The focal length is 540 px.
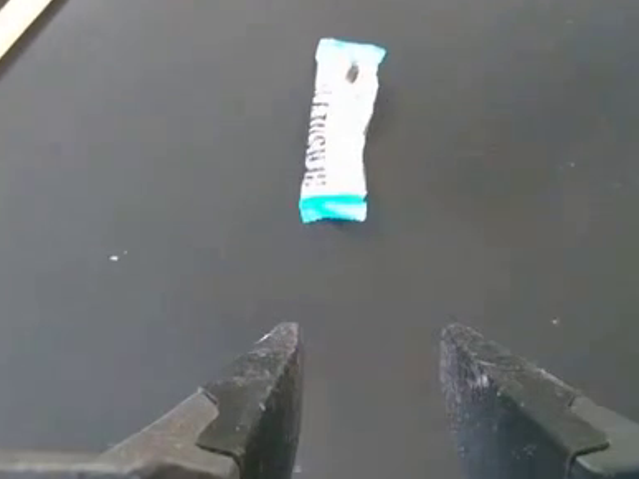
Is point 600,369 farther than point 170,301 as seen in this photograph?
Yes

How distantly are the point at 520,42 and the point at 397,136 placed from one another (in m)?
0.093

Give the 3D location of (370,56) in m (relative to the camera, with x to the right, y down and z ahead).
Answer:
(0.026, -0.091, 0.270)

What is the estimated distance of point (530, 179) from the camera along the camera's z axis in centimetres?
29.0

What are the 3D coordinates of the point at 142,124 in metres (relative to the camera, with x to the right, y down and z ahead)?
(-0.086, -0.055, 0.262)

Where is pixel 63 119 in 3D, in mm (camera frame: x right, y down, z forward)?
(-121, -57, 256)

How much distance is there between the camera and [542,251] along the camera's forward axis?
28.6 centimetres

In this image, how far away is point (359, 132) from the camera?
10.51 inches

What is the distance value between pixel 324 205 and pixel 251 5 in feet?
0.363

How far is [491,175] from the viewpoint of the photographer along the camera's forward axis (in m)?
0.287

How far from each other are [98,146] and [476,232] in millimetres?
194

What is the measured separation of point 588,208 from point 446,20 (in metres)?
0.130

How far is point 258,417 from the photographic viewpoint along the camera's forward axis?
0.065 m

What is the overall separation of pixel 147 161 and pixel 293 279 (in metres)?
0.091

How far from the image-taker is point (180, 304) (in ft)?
0.834

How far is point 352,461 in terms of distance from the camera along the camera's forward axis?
0.843 feet

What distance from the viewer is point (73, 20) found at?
0.263 m

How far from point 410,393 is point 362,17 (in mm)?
198

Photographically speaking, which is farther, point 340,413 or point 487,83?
point 487,83

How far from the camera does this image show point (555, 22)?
30.4cm

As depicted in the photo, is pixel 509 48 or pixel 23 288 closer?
pixel 23 288
